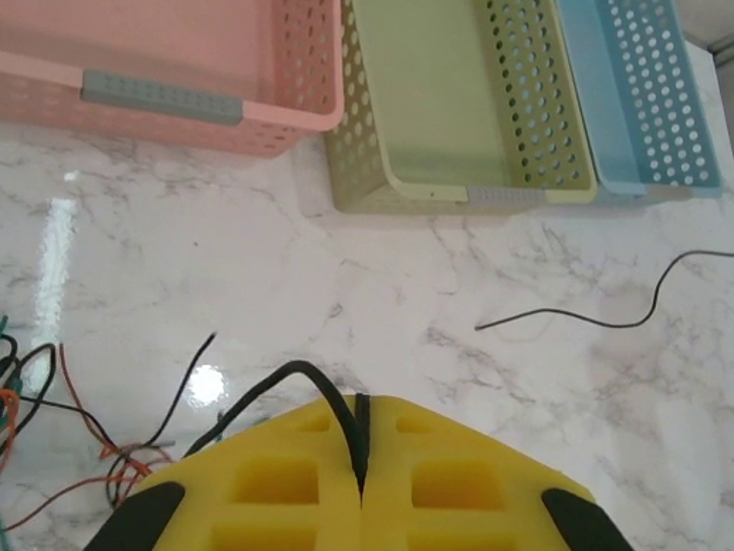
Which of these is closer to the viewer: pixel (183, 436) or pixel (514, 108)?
pixel (183, 436)
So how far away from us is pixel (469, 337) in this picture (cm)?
45.7
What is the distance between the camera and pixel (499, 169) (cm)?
51.3
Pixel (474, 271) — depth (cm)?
47.5
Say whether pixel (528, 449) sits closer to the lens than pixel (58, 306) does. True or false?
False
